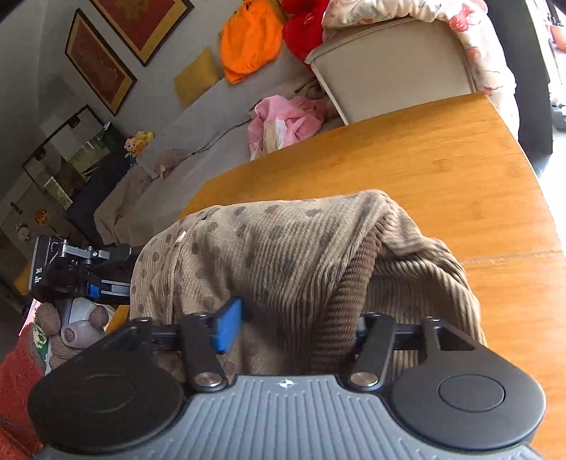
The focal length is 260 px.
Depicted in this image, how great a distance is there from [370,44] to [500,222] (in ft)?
1.030

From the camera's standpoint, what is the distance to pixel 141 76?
5.050 ft

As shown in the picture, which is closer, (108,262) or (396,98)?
(108,262)

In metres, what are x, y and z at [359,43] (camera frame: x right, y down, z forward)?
(0.109, -0.290, 0.299)

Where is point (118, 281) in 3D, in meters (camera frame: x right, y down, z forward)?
(-0.211, 0.052, 0.282)

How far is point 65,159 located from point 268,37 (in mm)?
2566

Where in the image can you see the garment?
[283,254]

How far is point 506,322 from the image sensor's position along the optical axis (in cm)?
10.2

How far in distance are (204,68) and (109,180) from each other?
1521mm

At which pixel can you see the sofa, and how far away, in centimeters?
[396,67], 30.5 centimeters

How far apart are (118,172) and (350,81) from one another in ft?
8.200

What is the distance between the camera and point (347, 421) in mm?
43

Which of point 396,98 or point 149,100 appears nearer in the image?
point 396,98

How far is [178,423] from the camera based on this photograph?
41mm

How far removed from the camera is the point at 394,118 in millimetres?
313

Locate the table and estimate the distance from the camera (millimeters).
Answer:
(460,170), 192 millimeters

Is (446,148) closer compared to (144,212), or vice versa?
(446,148)

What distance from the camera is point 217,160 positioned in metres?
0.977

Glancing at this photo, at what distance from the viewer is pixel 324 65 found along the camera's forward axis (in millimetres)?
355

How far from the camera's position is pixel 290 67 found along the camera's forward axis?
0.914 metres
